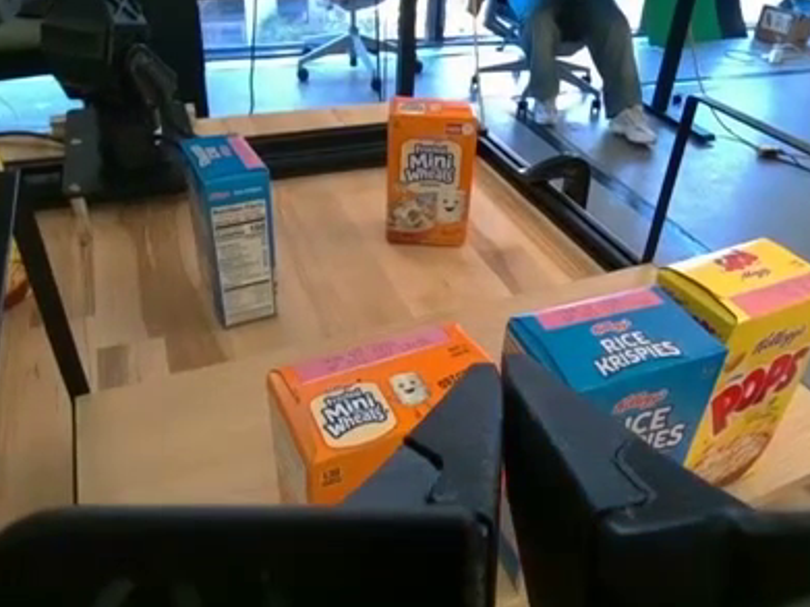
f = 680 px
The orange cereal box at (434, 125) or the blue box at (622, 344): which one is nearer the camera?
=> blue box
